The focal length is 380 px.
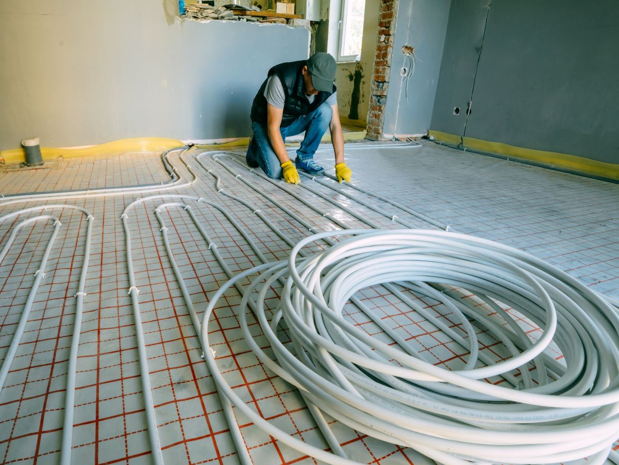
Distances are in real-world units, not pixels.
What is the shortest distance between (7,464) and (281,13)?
4.82m

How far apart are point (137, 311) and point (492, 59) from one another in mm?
4796

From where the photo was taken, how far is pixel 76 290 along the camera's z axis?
1455 millimetres

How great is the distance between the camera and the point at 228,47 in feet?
13.9

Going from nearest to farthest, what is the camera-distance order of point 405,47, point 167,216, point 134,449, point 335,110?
point 134,449 → point 167,216 → point 335,110 → point 405,47

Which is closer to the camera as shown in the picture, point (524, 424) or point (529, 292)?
point (524, 424)

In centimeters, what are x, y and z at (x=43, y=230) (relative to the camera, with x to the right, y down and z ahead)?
(-153, -1, 199)

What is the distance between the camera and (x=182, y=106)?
419 cm

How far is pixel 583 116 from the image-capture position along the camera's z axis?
13.1ft

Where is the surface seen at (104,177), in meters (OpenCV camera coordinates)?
(-1.75, -0.47, 3.05)

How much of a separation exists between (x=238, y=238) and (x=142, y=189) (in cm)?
113

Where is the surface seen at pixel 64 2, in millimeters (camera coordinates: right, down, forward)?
(-2309, -2155, 3370)

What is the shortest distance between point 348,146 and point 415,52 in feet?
5.01

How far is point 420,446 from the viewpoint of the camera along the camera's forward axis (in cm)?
86

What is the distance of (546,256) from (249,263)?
1.51m

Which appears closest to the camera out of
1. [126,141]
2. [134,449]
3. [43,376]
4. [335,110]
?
[134,449]

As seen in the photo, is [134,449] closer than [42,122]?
Yes

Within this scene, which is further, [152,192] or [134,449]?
[152,192]

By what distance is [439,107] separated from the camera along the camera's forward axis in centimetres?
536

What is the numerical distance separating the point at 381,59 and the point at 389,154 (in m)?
1.46

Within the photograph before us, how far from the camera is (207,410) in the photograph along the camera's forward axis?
39.1 inches

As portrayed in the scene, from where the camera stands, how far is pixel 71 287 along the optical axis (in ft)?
4.83

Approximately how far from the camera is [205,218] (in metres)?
2.28
